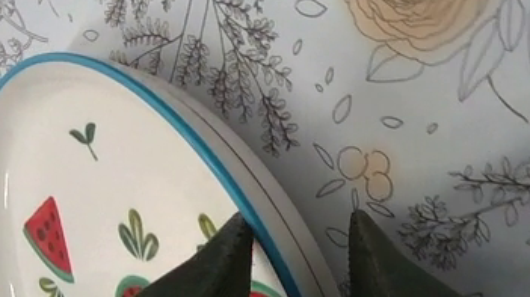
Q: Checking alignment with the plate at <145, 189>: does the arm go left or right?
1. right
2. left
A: 2. left
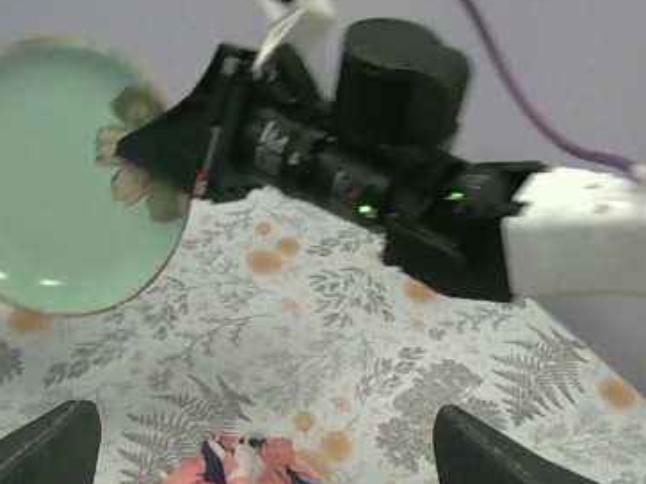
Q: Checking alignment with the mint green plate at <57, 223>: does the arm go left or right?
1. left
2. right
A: 1. left
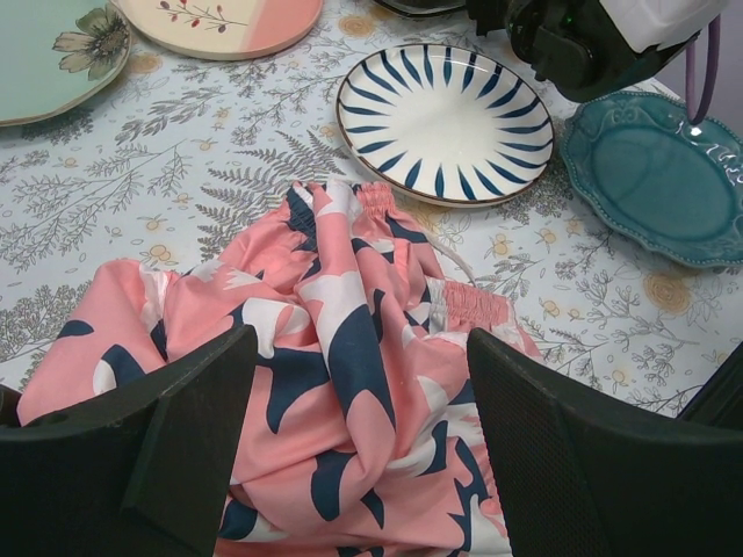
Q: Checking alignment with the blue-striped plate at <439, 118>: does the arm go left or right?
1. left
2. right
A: 2. right
